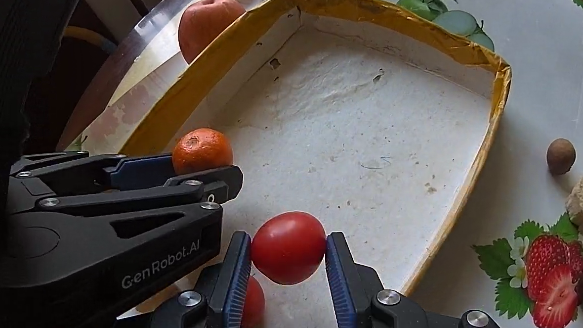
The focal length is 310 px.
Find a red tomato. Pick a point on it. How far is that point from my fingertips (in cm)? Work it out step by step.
Where the fingertips would meet: at (288, 246), depth ~ 12.9 cm
Red tomato: at (287, 249), depth ~ 11.5 cm
Ahead = object depth - fingertip depth = 11.5 - 12.9 = -1.4 cm
Right of the fingertips ~ 0.0 cm
Down from the fingertips ~ -0.3 cm
Distance = sqrt(ahead**2 + right**2 + down**2) = sqrt((-1.4)**2 + 0.0**2 + (-0.3)**2) = 1.4 cm
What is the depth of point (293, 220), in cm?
12.1
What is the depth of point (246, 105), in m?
0.234
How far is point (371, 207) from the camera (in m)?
0.171
